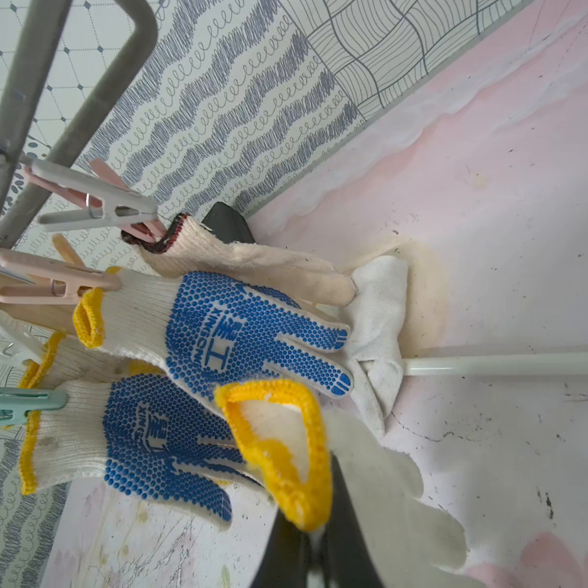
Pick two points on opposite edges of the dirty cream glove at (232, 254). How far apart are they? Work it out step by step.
Real size: about 18.8 cm
Opposite edges: (122, 235), (343, 274)
Apparent size = sqrt((343 - 122)^2 + (274 - 235)^2) = 224 px
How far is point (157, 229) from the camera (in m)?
0.215
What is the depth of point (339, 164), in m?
0.478
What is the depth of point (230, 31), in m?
0.406
